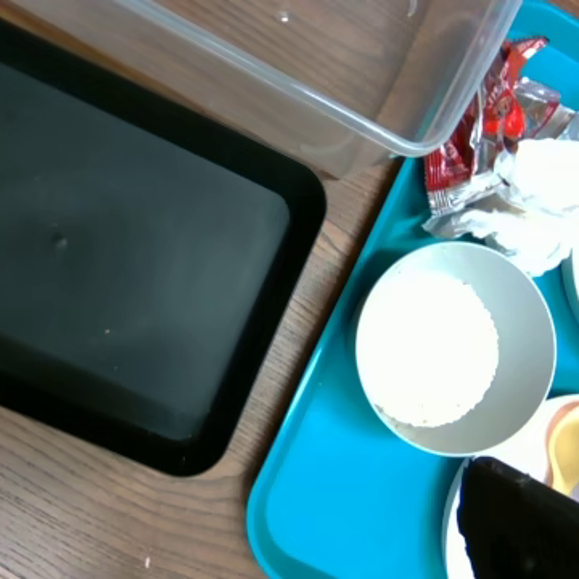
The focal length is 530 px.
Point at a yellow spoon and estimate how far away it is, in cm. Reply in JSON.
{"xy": [574, 433], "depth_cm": 33.9}
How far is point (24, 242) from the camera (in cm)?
31.1
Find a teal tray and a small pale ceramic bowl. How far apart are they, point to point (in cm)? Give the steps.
Teal tray: at (346, 504), depth ~ 32.8 cm
Small pale ceramic bowl: at (475, 264), depth ~ 31.1 cm
Offset in the image plane ~ 16.7 cm
Depth offset = 32.8 - 31.1 = 1.7 cm
Total distance = sqrt(offset in the image plane**2 + depth offset**2) = sqrt(16.7**2 + 1.7**2) = 16.8 cm
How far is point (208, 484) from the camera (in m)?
0.321
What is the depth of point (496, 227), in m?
0.308
